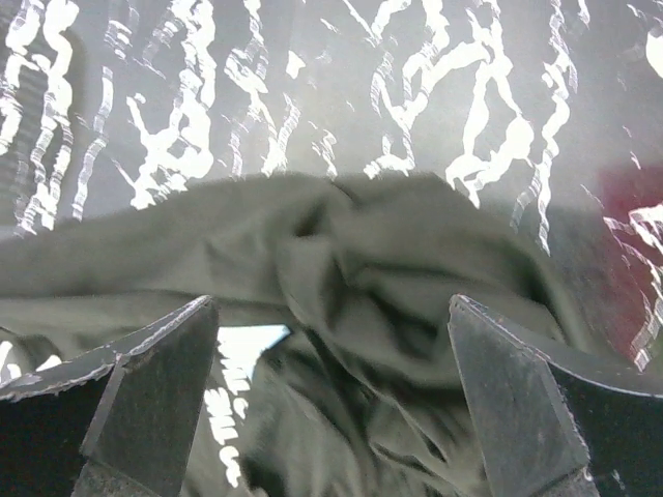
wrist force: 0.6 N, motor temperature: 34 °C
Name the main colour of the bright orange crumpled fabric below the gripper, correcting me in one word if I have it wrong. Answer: Grey
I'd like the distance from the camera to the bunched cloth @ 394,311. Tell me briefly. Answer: It's about 9 in away.
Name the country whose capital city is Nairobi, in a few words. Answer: Kenya
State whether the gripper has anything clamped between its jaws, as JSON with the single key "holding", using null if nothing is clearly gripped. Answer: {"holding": null}
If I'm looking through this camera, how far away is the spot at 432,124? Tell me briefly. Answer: Looks like 10 in.
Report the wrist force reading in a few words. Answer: 0.6 N
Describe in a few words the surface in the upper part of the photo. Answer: Shiny, dark grey, wrinkled-looking surface
